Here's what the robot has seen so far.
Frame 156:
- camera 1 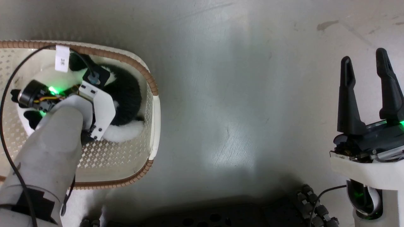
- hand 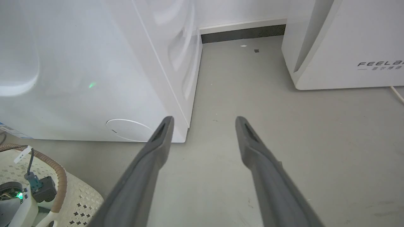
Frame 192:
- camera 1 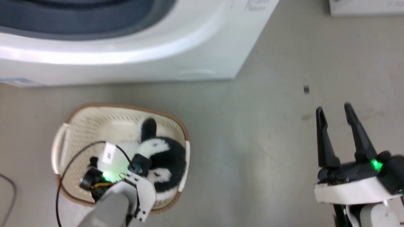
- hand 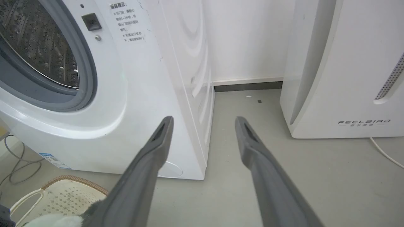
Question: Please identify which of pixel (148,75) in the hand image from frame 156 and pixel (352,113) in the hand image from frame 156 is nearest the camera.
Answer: Pixel (148,75) in the hand image from frame 156.

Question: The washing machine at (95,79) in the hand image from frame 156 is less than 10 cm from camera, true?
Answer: No.

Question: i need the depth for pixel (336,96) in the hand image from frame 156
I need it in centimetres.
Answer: 42.0 cm.

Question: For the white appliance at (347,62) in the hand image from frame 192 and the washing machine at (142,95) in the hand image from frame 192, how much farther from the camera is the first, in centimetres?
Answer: 5.8 cm.

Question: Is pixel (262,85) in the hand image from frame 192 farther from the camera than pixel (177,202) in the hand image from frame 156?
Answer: Yes.

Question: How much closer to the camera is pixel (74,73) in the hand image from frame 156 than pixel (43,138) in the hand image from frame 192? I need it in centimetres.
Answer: 23.5 cm.

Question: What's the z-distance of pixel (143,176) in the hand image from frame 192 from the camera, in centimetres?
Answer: 6.9 cm.

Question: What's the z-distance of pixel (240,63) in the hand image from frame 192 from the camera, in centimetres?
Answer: 74.6 cm.

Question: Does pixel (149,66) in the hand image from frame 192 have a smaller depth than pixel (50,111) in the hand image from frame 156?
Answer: Yes.

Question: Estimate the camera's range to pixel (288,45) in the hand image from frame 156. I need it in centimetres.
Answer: 47.5 cm.

